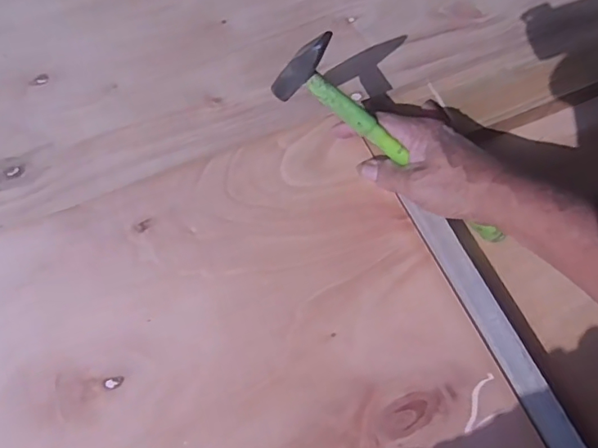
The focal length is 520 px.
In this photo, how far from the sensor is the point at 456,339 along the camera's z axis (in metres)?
0.404

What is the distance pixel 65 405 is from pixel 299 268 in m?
0.204

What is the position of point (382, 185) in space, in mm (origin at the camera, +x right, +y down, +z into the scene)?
(73, -34, 452)

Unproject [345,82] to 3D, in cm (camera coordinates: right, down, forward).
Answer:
(5.0, -15.2, 55.0)

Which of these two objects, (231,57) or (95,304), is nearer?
(95,304)

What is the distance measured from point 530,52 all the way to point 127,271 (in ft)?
1.464

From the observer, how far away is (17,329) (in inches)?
16.06

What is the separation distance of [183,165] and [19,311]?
0.601 ft

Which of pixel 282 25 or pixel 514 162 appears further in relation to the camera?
pixel 282 25

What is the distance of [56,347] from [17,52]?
397 mm

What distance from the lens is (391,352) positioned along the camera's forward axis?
0.400 meters

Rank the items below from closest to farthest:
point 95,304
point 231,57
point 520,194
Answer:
point 520,194, point 95,304, point 231,57

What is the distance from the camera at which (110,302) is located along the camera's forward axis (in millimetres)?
416

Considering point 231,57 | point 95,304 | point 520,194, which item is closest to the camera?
point 520,194

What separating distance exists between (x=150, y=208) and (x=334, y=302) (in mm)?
181

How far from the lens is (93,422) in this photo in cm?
37.9

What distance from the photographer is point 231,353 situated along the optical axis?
0.403 m

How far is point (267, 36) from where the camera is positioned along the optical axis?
1.971ft

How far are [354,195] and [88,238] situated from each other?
232 mm

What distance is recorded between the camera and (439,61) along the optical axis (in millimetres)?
545

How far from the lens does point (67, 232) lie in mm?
448

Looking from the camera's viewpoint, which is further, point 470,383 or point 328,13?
point 328,13

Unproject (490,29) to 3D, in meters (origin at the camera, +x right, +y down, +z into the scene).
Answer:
(0.213, -0.217, 0.574)
